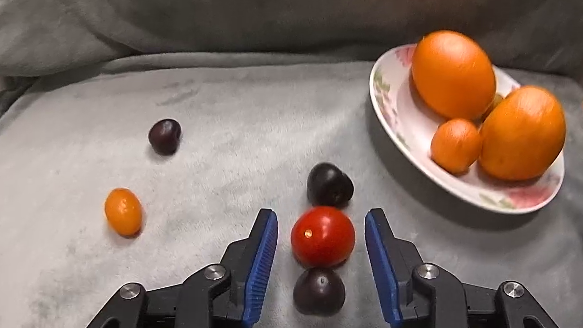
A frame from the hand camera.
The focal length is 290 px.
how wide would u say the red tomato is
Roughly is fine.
approx. 3 centimeters
